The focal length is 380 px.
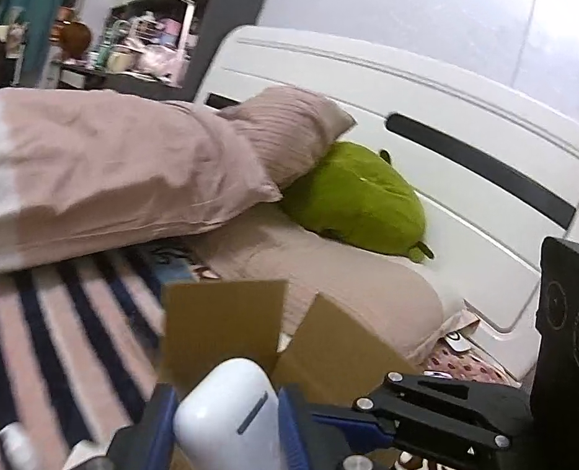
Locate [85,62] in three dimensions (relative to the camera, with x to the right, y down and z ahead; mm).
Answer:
(-1066, -1010, 1739)

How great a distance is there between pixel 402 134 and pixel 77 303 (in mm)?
835

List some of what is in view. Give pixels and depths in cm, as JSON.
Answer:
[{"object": "green plush toy", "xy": [360, 208], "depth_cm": 77.5}, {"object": "white earbud case", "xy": [233, 425], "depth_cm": 10.2}, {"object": "small white bottle", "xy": [22, 450], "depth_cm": 21.4}, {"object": "open cardboard box", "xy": [230, 323], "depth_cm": 30.3}, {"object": "white headboard", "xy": [478, 137], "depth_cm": 81.1}]

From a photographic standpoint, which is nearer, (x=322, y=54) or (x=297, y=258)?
(x=297, y=258)

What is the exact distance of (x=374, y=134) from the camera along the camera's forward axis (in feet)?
3.243

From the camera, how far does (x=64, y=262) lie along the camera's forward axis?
532 mm

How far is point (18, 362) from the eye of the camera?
0.316 m

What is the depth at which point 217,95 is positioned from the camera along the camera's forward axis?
4.716 feet

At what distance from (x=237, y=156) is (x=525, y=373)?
0.737 m

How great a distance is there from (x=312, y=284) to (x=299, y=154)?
276 millimetres

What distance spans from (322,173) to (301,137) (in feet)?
0.353

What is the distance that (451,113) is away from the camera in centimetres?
85.8

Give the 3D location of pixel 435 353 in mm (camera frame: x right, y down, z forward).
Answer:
(289, 216, 672)

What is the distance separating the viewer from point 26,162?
17.12 inches

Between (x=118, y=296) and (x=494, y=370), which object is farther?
(x=494, y=370)

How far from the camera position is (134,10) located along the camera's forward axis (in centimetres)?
203.8

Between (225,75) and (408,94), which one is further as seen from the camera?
(225,75)

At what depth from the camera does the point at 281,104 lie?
72.5 cm
